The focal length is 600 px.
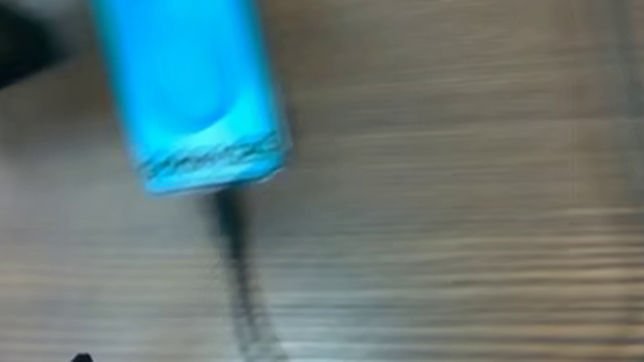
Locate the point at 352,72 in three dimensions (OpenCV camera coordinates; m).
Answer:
(0.013, -0.045, 0.243)

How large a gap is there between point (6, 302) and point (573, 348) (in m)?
0.286

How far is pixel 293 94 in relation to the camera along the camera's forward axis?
254 mm

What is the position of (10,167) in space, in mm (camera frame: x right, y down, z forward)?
(-153, -7, 312)

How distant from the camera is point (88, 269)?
31.0 cm

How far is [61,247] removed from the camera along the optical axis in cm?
31.2

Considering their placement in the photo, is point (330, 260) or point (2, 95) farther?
point (2, 95)

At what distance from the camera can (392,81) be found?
23.8cm

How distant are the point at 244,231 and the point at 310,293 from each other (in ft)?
0.135

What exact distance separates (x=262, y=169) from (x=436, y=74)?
0.278 feet

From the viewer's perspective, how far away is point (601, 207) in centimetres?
22.2

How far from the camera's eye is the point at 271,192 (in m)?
0.267

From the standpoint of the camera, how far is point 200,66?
0.846ft

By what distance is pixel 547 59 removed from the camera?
8.54 inches

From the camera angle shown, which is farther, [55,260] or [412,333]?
[55,260]

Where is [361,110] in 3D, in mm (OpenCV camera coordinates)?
(17, -29, 245)

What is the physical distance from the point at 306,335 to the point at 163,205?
3.54 inches

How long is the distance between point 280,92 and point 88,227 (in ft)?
0.406

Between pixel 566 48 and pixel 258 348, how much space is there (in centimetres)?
19.2

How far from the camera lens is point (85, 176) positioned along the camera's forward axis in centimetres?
29.8

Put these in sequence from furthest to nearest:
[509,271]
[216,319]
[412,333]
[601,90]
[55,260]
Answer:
[55,260] > [216,319] > [412,333] > [509,271] > [601,90]

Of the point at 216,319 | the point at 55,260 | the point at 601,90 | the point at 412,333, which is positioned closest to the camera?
the point at 601,90

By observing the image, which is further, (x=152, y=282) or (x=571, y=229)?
(x=152, y=282)
